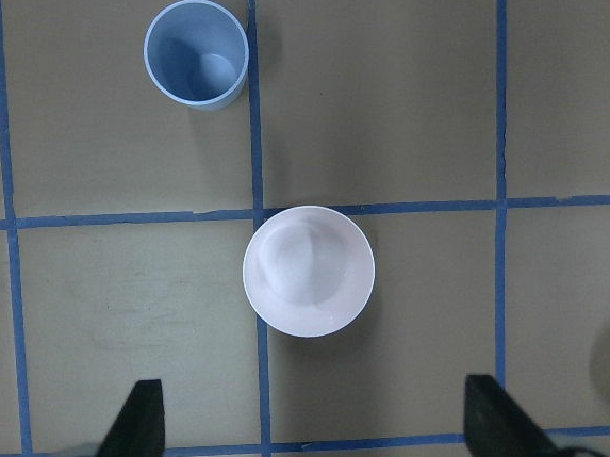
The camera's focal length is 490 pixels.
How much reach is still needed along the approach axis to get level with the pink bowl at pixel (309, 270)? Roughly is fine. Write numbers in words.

thirty-two centimetres

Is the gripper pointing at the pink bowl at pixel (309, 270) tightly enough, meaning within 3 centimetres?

nope

